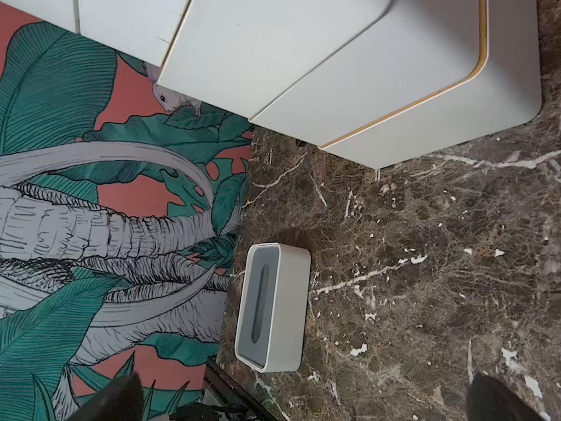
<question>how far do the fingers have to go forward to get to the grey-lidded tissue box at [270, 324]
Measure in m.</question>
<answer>0.30 metres</answer>
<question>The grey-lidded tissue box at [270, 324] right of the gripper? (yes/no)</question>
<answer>No</answer>
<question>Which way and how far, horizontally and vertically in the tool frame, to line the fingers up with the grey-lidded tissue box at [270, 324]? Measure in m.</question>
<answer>Left 0.05 metres; down 0.28 metres</answer>
